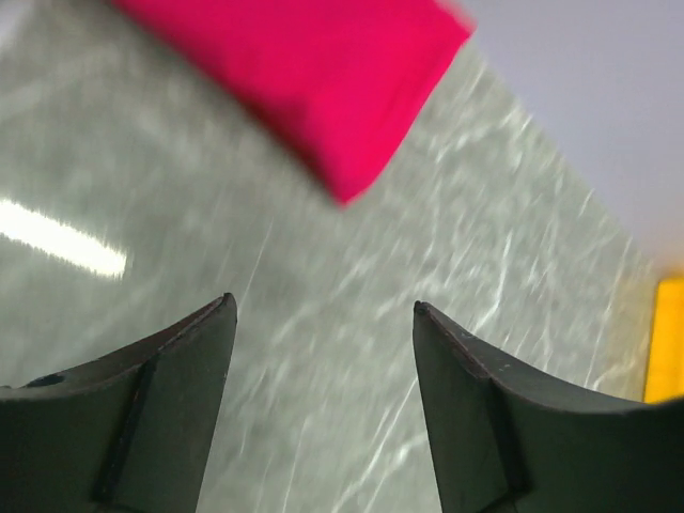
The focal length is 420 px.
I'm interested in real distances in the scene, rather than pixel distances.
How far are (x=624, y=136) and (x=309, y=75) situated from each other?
453mm

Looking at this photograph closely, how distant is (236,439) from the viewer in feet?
0.963

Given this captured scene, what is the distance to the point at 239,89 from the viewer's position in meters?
0.269

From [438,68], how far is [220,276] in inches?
9.79

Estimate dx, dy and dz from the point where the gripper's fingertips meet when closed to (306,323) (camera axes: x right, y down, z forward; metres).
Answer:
(-0.021, 0.033, 0.183)

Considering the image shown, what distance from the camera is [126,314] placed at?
259 mm

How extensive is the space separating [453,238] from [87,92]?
0.342 meters

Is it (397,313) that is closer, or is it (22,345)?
(22,345)

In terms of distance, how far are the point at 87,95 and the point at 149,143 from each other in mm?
43

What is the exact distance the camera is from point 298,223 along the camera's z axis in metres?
0.334

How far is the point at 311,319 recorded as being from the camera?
33.5cm

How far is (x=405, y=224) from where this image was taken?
1.319 ft

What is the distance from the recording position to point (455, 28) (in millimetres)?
358

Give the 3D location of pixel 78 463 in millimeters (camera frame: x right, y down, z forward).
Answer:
(-40, 31, 63)

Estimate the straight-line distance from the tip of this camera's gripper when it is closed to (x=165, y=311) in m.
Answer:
0.165

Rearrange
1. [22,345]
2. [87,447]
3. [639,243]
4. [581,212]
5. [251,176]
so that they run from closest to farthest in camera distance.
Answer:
[87,447] → [22,345] → [251,176] → [581,212] → [639,243]

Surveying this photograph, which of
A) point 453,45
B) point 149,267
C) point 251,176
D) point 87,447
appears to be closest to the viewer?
point 87,447

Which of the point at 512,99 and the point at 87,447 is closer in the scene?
the point at 87,447

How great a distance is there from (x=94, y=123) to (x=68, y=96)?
19mm

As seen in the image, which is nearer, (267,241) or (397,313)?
(267,241)

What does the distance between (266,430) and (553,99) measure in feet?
1.640

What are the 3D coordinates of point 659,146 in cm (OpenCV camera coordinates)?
(40.4, -14.2, 52.3)

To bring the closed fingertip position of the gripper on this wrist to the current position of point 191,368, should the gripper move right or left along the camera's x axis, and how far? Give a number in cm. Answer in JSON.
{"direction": "left", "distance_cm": 3.2}

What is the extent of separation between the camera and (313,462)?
0.328 m

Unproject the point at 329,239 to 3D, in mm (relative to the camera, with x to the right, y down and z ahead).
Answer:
(-9, -16, 350)

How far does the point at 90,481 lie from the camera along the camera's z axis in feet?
0.223

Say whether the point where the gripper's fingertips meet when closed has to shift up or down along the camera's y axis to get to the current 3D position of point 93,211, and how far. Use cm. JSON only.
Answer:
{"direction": "up", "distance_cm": 4.7}
